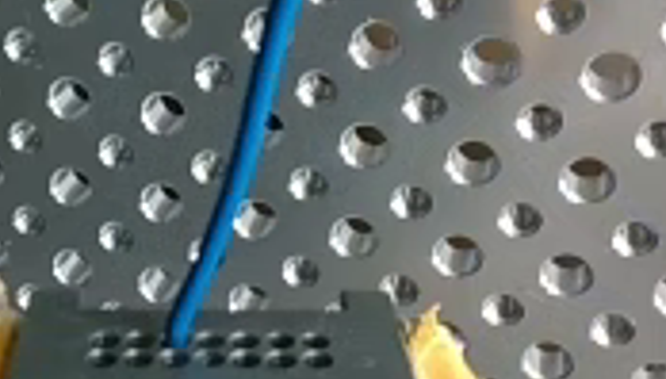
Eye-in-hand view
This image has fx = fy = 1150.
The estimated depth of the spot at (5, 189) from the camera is 24.0 cm.
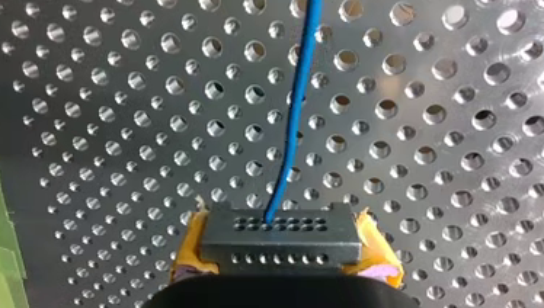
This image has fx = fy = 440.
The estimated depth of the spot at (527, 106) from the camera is 18.0 cm.
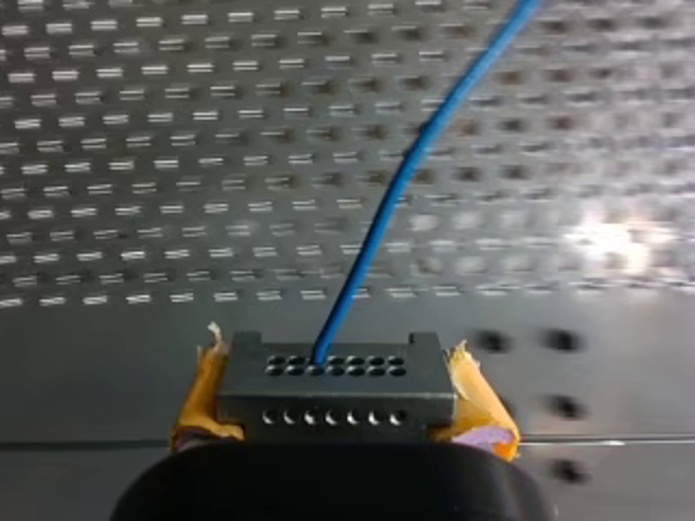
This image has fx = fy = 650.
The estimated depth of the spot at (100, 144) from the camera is 29.0 cm.
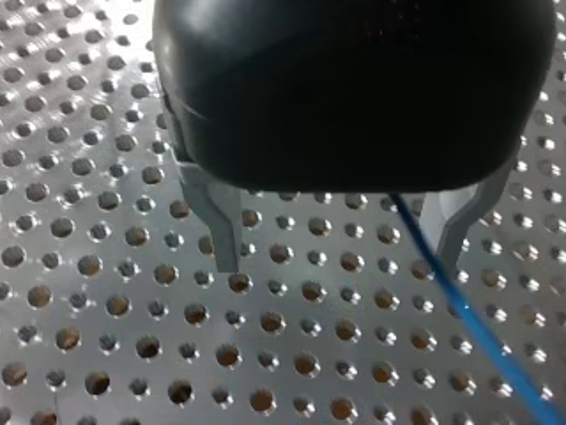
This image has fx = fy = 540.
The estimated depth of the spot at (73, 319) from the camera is 19.8 cm.
